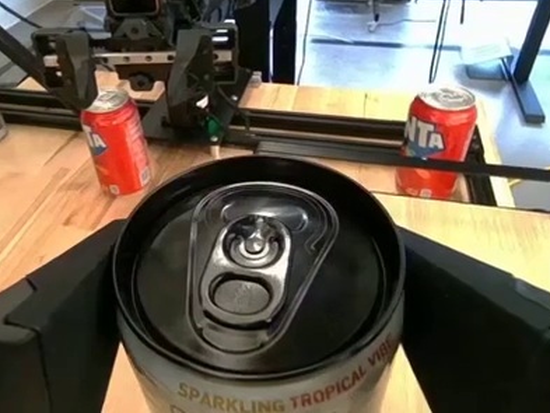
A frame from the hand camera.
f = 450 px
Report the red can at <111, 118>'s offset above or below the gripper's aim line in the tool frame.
The gripper should go 7.4 cm down.
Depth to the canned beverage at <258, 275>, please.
8.6 cm, roughly.
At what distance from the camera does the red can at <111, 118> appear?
It's about 49.0 cm away.
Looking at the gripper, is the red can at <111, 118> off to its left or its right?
Hmm, left.
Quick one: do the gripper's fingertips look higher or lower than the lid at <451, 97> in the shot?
In the shot, the gripper's fingertips appear lower than the lid at <451, 97>.
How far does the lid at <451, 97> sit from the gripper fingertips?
roughly 42.0 cm
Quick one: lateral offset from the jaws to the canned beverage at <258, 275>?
Maybe 0.3 cm to the left.
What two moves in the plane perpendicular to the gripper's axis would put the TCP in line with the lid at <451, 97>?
Move 22.1 cm to the right and 4.4 cm down.
